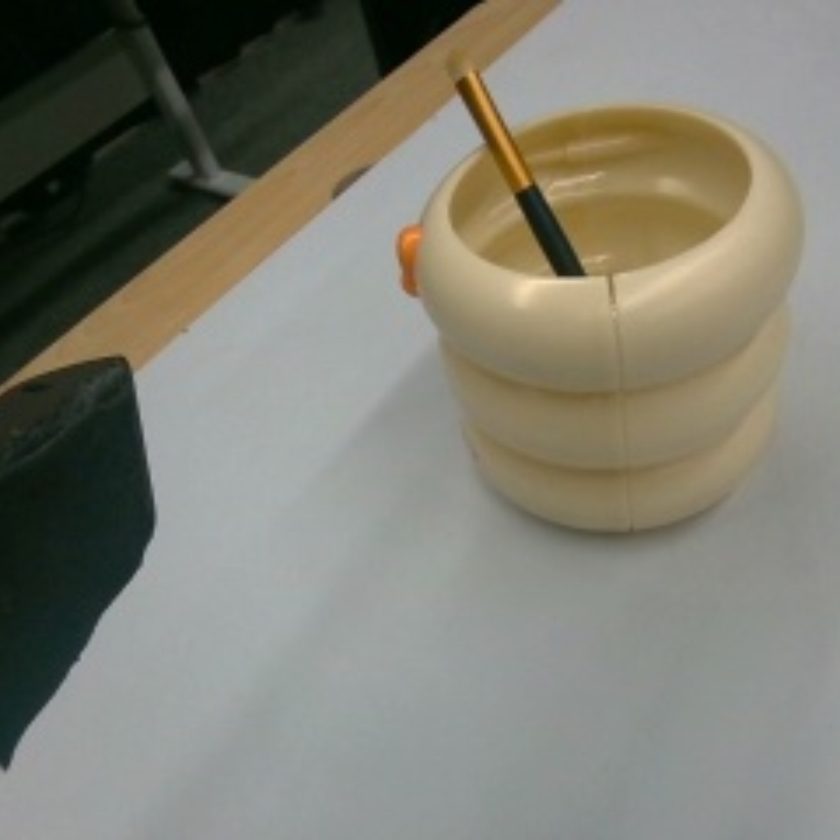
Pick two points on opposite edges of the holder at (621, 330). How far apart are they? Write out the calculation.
Actual size ~ 12.7 cm
Edge pixels: (547, 518), (633, 107)
Apparent size = sqrt((633 - 547)**2 + (518 - 107)**2) = 420 px
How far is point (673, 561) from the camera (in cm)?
23.4
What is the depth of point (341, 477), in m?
0.284
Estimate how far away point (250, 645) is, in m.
0.246
